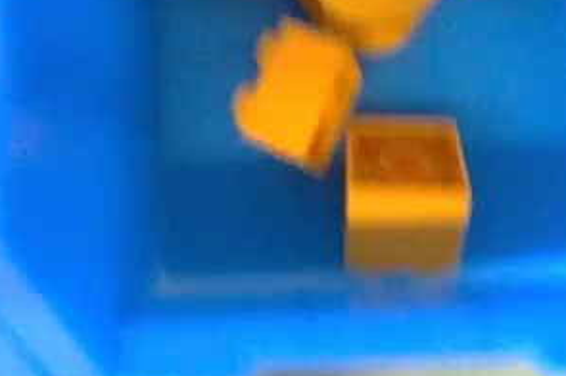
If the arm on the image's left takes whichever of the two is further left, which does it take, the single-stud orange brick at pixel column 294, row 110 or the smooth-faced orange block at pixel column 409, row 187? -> the single-stud orange brick
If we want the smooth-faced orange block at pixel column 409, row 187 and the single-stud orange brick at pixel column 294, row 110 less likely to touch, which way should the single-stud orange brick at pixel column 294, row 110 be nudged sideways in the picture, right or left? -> left
